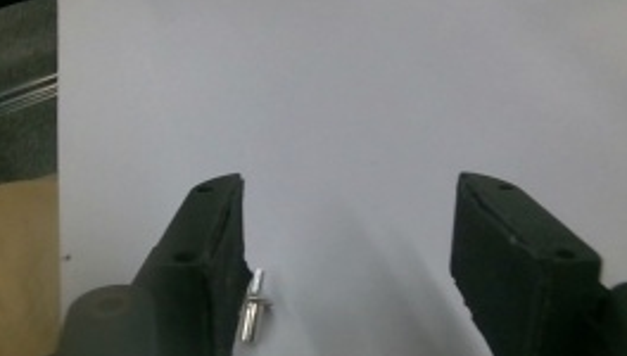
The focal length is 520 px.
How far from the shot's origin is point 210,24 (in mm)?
202

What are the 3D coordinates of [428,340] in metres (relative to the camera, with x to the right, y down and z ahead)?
(0.027, 0.038, 0.119)

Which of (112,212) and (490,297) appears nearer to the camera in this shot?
(490,297)

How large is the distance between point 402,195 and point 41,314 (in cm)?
20.4

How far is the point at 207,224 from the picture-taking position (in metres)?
0.082

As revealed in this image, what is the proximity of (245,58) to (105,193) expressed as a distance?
0.069 metres

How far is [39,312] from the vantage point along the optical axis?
25.4 cm

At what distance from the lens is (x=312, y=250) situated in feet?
0.450

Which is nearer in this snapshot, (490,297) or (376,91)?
(490,297)

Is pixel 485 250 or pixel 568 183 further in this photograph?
pixel 568 183

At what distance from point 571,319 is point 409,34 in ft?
0.440

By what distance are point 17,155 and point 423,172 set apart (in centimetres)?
121.4

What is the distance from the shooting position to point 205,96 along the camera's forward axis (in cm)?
17.9

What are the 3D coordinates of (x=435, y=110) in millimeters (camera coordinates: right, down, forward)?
(38, -21, 161)

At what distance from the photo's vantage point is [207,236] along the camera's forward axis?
0.078m

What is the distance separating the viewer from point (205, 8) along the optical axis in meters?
0.209

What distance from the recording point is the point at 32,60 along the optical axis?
134.6 centimetres
